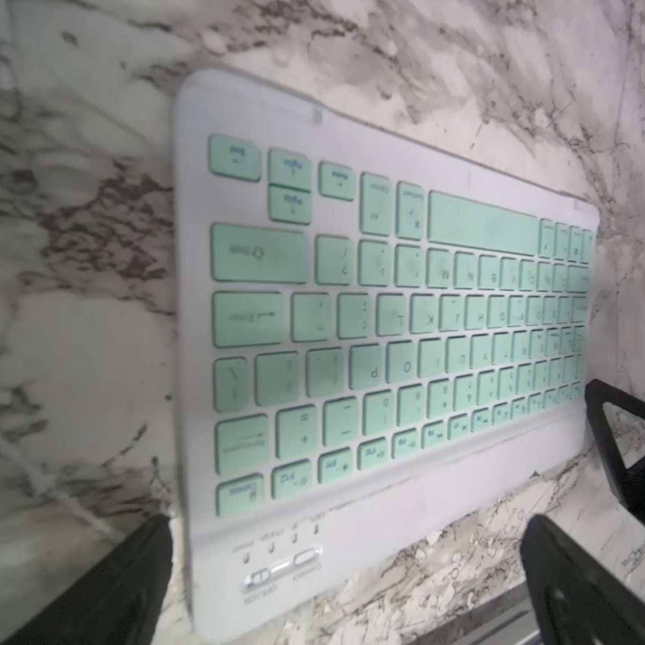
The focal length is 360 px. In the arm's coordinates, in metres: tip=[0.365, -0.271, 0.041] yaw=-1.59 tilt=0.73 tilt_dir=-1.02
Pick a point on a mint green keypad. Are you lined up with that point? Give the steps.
Mint green keypad: at (375, 186)
Going straight down, the gripper lands at: (289, 486)
Offset right in the image ≈ 0.035 m
Offset up in the image ≈ 0.094 m
Image right, in the arm's axes = (cos(yaw), sin(yaw)) = (cos(-1.59), sin(-1.59)) = (-0.019, -1.000)
Image up, in the arm's axes = (-sin(yaw), cos(yaw)) = (1.000, -0.019)
Move = offset right · image right + offset up · image up = 0.035 · (-0.019, -1.000) + 0.094 · (1.000, -0.019) = (0.093, -0.037) m
Goal = tip + move = (0.365, -0.271) + (0.093, -0.037) = (0.458, -0.308) m
Length of the move = √(0.093² + (-0.037)²) = 0.100 m
Lined up (within 0.02 m)? 0.100 ≥ 0.02, so no
